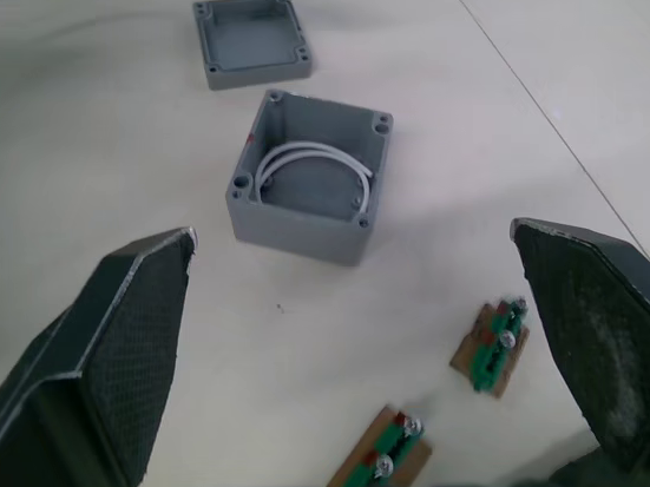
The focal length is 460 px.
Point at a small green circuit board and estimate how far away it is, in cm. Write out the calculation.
Pixel: (496, 340)
Opposite edges: (474, 388), (516, 300)
Apparent size = √((516 − 474)² + (388 − 300)²) = 98 px
True size ≈ 4.8 cm
Distance from the camera = focal length × true size ÷ apparent size = 460 × 4.8 ÷ 98 = 22.5 cm
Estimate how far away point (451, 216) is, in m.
0.259
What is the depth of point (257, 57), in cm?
30.7
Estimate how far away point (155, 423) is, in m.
0.079
